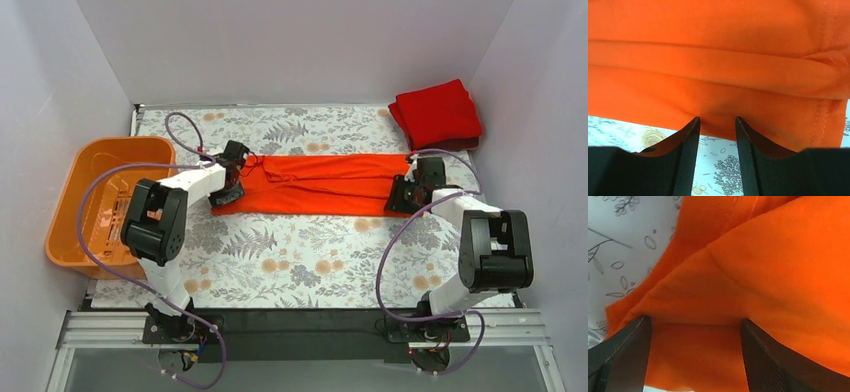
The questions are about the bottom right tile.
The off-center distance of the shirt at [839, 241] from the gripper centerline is 6.4 centimeters to the right.
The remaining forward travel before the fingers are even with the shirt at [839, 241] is 1.8 centimeters.
